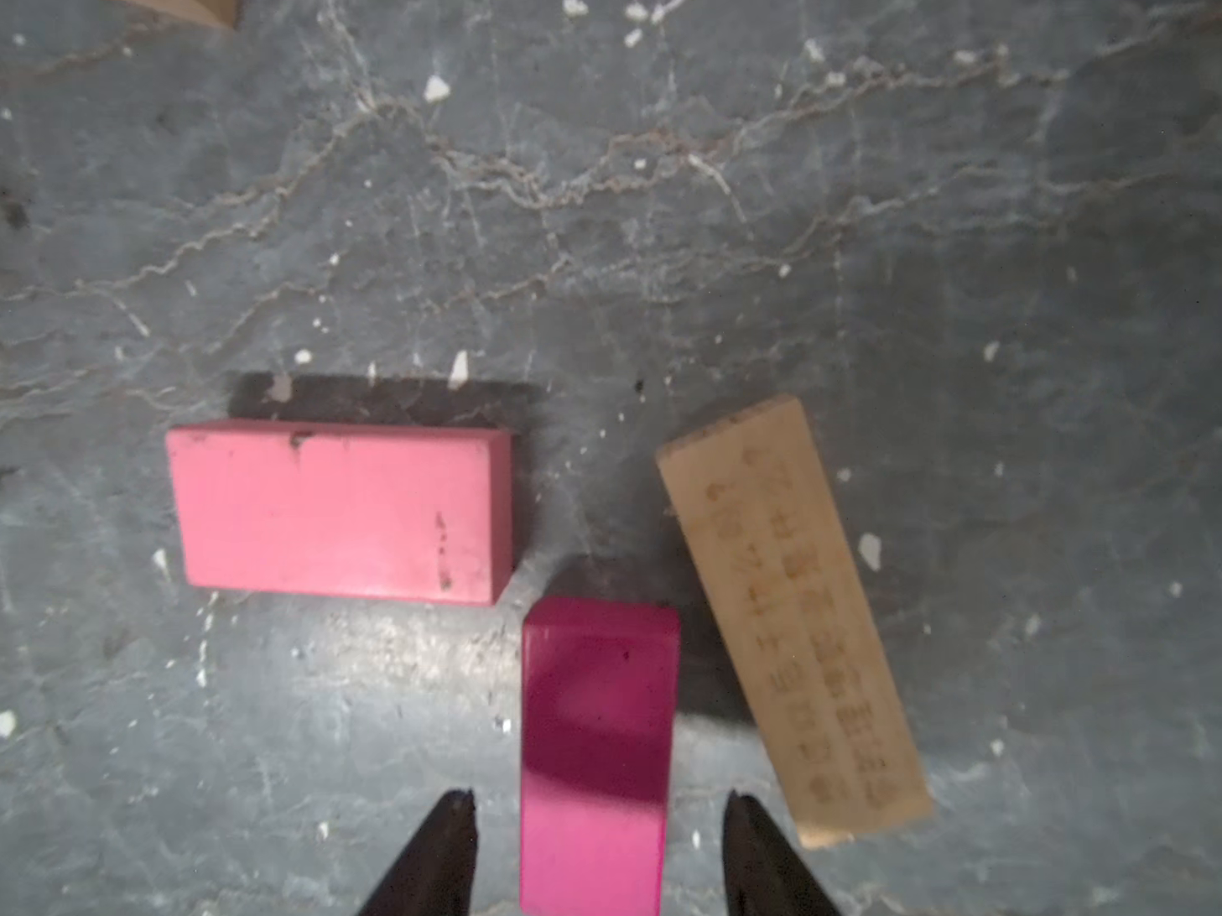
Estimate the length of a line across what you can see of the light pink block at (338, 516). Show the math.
Physical size: about 2.9 cm
Edge pixels: (336, 595), (342, 425)
Apparent size = sqrt((342 - 336)^2 + (595 - 425)^2) = 170 px
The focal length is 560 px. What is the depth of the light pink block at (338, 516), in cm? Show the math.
Distance = focal length * physical size / apparent size = 560 * 2.9 / 170 = 9.6 cm
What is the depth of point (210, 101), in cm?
10.3
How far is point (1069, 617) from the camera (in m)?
0.107
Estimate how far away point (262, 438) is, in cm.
9.9
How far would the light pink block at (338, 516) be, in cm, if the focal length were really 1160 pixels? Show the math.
Distance = focal length * physical size / apparent size = 1160 * 2.9 / 170 = 19.8 cm
